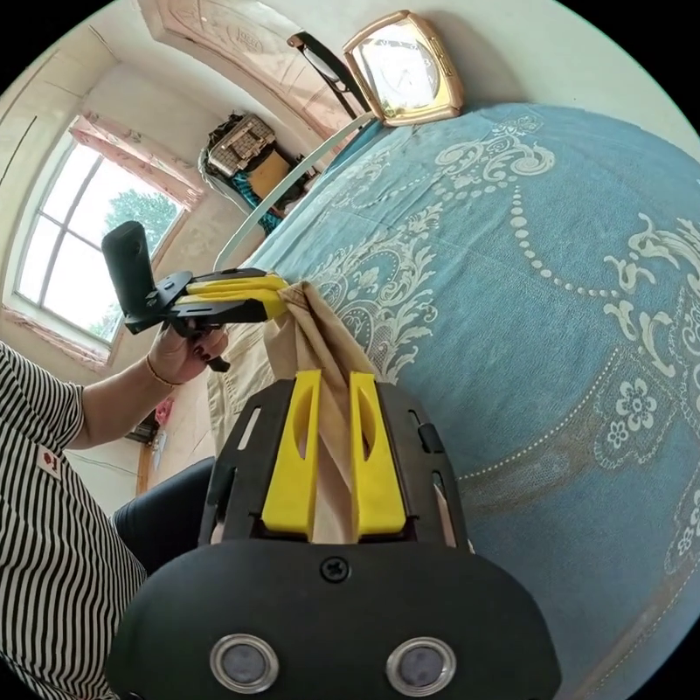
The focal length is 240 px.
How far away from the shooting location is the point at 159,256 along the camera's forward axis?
2014mm

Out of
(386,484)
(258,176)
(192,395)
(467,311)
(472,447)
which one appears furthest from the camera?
(192,395)

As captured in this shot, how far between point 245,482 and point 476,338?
19.0 centimetres

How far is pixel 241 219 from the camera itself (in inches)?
86.26

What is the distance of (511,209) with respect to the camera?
22.0 centimetres

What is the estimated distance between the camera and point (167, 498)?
27.0 centimetres

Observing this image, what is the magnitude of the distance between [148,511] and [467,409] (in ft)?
1.56

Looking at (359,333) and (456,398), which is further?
(359,333)

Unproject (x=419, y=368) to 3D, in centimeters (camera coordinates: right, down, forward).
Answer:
(6.0, 1.5, 20.6)

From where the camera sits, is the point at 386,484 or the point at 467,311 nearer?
the point at 386,484

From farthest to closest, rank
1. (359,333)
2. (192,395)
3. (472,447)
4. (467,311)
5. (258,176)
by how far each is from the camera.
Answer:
(192,395) → (258,176) → (359,333) → (467,311) → (472,447)

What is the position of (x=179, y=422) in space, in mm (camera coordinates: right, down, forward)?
(-1732, 691, 2042)

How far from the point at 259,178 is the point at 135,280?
1.96m

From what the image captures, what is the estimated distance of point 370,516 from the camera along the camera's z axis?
56 mm

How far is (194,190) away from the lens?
5.957ft

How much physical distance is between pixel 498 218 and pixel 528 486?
0.26m

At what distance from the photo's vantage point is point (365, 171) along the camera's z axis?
522mm

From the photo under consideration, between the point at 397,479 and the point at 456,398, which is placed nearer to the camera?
the point at 397,479

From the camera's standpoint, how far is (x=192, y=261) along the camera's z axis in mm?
2214

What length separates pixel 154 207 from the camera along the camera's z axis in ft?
5.92

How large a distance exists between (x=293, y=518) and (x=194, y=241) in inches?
111.90

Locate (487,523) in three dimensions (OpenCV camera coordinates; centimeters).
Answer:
(8.9, 10.5, 11.5)

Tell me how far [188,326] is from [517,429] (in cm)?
26.1
